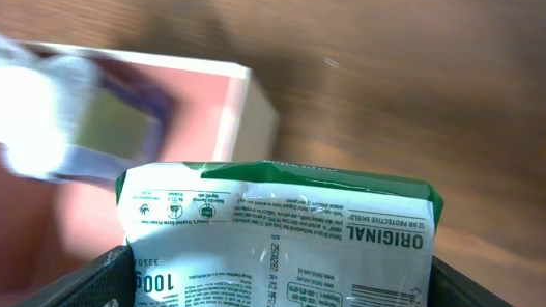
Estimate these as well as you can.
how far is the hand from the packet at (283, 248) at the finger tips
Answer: 1.4 cm
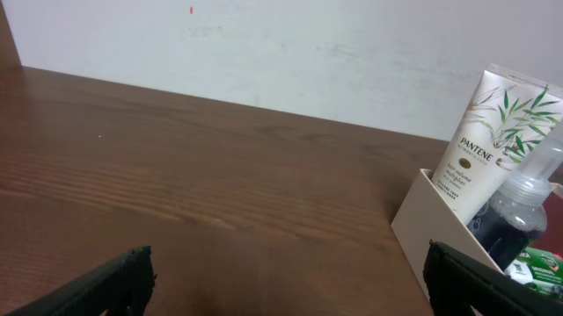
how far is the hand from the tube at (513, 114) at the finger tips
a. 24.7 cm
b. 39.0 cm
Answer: a
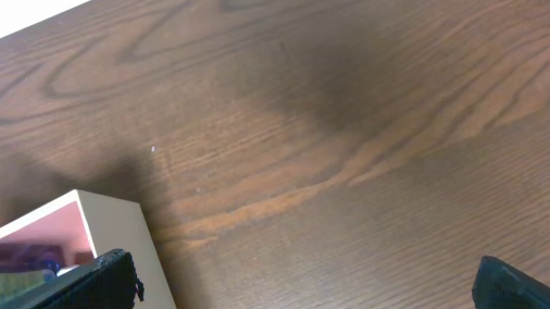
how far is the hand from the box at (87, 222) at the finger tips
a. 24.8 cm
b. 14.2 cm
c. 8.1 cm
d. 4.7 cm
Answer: a
